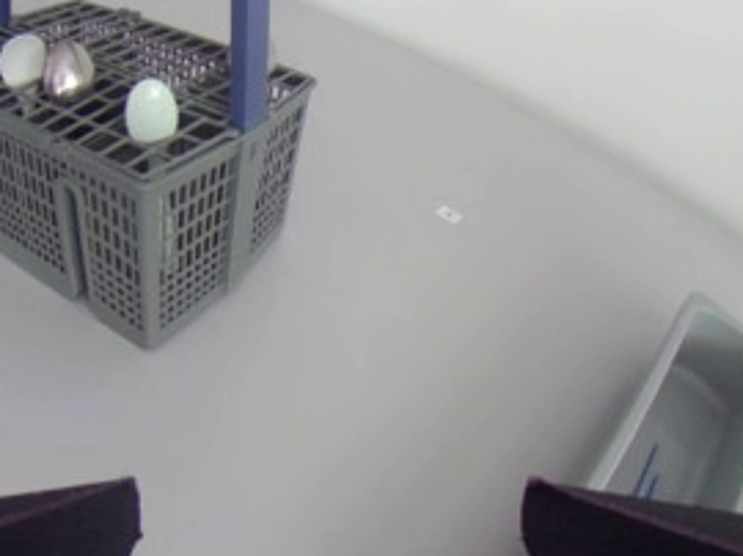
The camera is 28.0 centimeters above the table.
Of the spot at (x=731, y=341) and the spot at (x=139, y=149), the spot at (x=139, y=149) is higher.
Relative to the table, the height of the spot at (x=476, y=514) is 0.0 centimeters.
